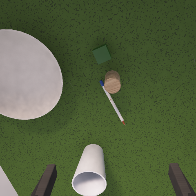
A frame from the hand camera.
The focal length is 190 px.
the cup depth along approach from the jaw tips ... 237 millimeters
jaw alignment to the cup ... 51 millimeters to the left and 257 millimeters down
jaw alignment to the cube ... 19 millimeters to the left and 42 millimeters up
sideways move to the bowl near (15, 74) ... 216 millimeters to the left
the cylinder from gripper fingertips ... 240 millimeters
